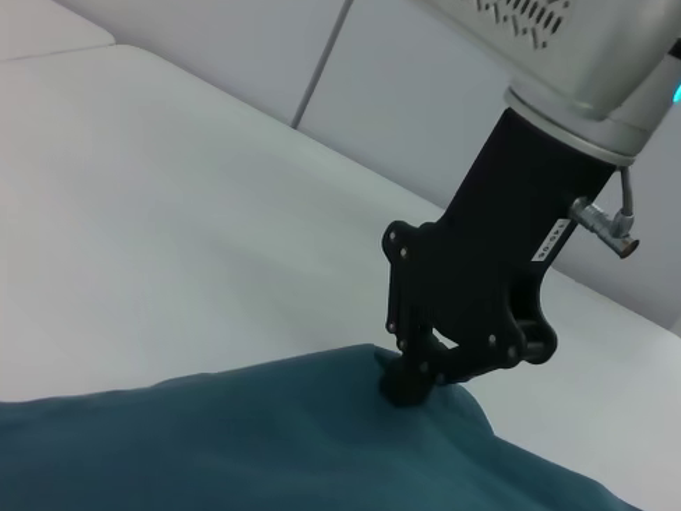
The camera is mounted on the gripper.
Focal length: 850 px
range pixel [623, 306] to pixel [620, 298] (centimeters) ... 1.3
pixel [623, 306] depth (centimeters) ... 72.8
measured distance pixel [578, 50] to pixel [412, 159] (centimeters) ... 48.2
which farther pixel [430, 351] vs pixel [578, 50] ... pixel [430, 351]
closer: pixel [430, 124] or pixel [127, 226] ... pixel [127, 226]
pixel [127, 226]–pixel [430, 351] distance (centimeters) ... 20.4
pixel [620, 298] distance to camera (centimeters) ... 73.9
